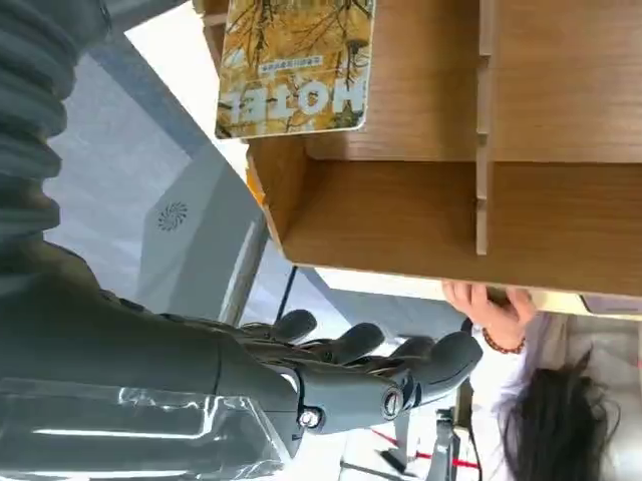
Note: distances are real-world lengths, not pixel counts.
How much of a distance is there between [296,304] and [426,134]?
343.2 centimetres

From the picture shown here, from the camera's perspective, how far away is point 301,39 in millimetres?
135

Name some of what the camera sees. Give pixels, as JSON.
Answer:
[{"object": "screw", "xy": [390, 404]}]

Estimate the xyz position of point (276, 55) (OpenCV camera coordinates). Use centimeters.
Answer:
(-1.4, -5.9, 13.9)

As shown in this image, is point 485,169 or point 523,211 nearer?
point 485,169

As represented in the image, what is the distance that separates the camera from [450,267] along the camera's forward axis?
18.4cm

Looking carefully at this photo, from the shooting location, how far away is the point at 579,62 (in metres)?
0.16

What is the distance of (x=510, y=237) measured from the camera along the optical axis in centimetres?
18.1

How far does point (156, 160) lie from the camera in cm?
208.2

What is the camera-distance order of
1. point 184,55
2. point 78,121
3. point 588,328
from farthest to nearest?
1. point 78,121
2. point 588,328
3. point 184,55

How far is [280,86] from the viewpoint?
0.446 feet

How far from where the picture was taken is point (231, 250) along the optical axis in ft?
4.28

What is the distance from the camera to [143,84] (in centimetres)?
159.7

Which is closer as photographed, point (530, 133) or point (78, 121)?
point (530, 133)

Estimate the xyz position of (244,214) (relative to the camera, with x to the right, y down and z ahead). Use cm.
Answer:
(-23.1, -7.8, 134.7)

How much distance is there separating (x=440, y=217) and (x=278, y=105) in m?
0.10

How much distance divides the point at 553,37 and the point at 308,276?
2.81 m

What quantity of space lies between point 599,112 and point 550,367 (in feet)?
1.99
